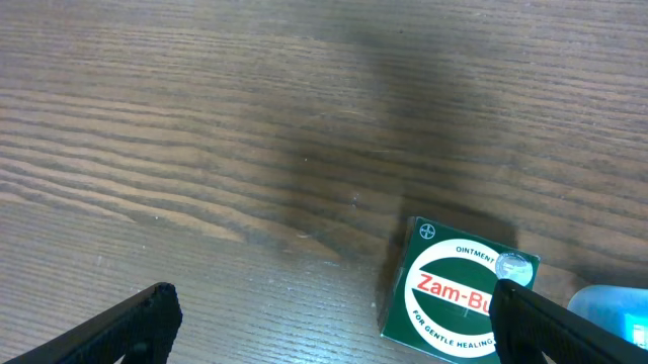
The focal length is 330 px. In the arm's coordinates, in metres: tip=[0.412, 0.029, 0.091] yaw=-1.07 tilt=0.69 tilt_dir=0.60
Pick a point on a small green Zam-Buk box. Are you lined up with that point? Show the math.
Small green Zam-Buk box: at (456, 263)
Going straight down, the gripper lands at: (338, 279)
Offset right in the picture: about 0.060 m
Offset up in the picture: about 0.009 m
Picture right, in the arm's axes = (cos(yaw), sin(yaw)) = (cos(-1.07), sin(-1.07)) = (0.480, -0.877)
Picture up, in the arm's axes = (-sin(yaw), cos(yaw)) = (0.877, 0.480)
Move = offset right * picture right + offset up * picture up = 0.060 * (0.480, -0.877) + 0.009 * (0.877, 0.480) = (0.037, -0.048) m
Target = tip + move = (0.412, 0.029) + (0.037, -0.048) = (0.449, -0.019) m
Distance to move = sqrt(0.037^2 + (-0.048)^2) = 0.061 m
Lined up (within 0.02 m)? 0.061 >= 0.02, so no
